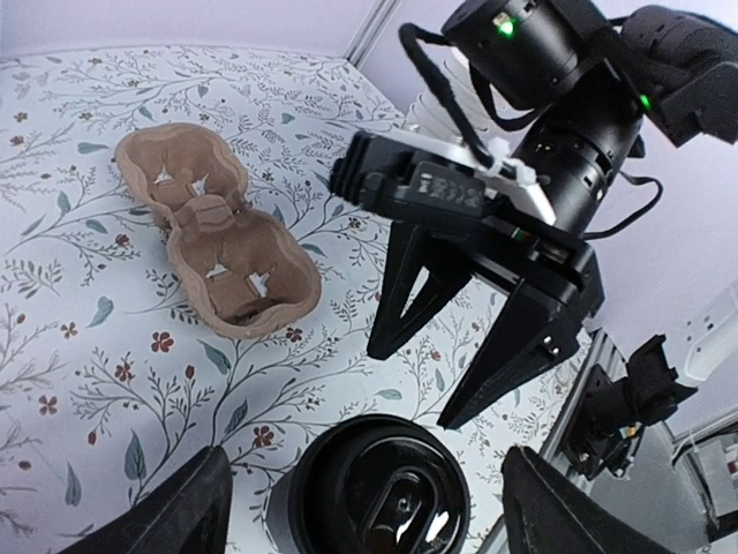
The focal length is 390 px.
* **distance to the spot at <347, 338> minus distance to the spot at <393, 194>:** 21.9 centimetres.
* **the spot at <119, 436> vs the spot at <337, 170> nearer:** The spot at <337, 170>.
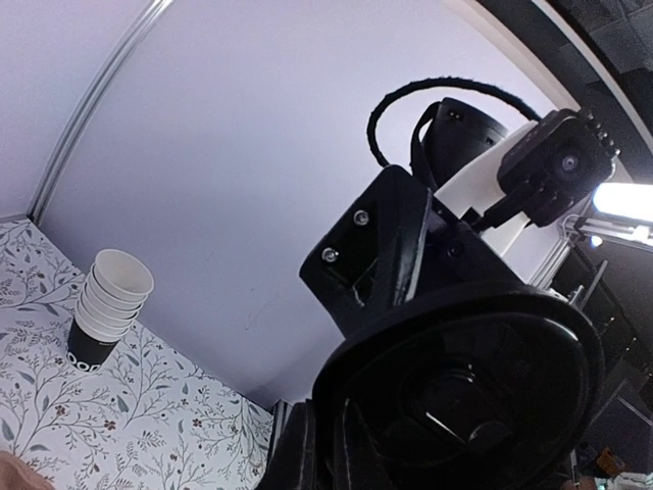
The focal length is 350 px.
* **the spot at <187, 390> vs the spot at <490, 405> nearer:** The spot at <490, 405>.
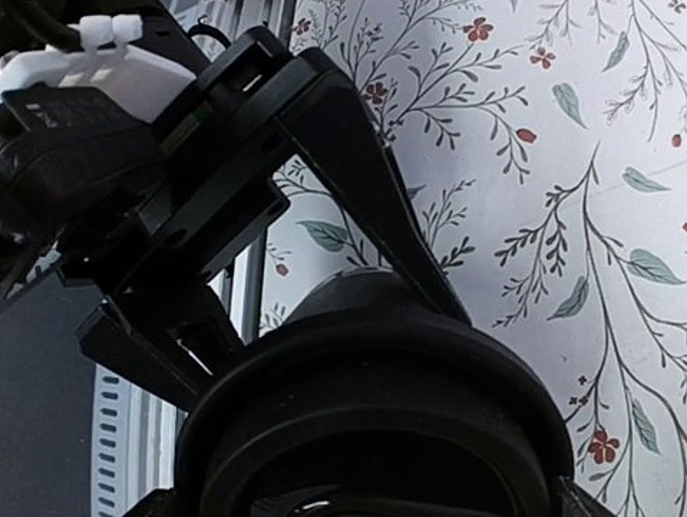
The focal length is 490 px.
* **the spot at <492, 430> vs the spot at <544, 293> nearer:** The spot at <492, 430>.
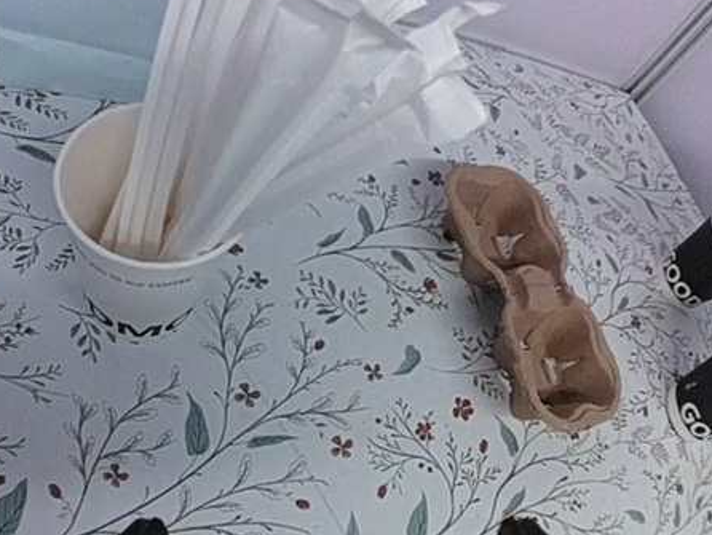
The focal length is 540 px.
* **the spot at <395, 280> vs the spot at <29, 436> nearer:** The spot at <29, 436>.
